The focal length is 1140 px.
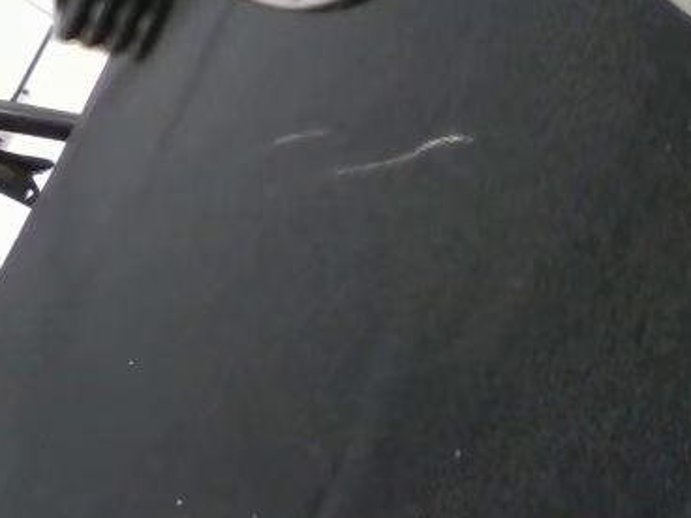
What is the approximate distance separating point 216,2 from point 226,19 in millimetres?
42

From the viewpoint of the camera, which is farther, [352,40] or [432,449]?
[352,40]

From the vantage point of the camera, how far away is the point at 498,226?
186 millimetres

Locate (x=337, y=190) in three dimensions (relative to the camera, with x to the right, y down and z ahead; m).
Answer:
(-0.002, -0.016, 0.261)

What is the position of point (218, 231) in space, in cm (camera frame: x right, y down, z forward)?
(-3.6, -0.8, 32.6)

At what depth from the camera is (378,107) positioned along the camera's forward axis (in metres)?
0.264

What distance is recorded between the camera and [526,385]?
6.18 inches

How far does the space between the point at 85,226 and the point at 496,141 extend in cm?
33.7

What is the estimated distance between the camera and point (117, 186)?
49.7 cm

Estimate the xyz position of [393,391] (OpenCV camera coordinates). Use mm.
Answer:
(8, 22, 189)

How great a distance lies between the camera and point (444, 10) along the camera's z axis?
10.17 inches

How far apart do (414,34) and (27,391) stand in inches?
9.38

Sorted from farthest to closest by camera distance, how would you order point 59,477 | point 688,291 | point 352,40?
point 59,477 > point 352,40 > point 688,291

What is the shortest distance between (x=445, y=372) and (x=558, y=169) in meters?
0.036

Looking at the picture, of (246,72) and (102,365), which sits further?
(246,72)

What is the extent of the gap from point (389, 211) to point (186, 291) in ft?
0.364

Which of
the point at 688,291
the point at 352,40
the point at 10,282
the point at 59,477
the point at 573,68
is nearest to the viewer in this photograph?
the point at 688,291

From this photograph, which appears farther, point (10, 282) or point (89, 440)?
point (10, 282)

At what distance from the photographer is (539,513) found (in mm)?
141

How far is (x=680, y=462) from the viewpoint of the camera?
0.408ft

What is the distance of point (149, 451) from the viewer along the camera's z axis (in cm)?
28.2

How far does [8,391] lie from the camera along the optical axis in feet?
1.539

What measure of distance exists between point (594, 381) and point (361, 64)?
0.163 meters
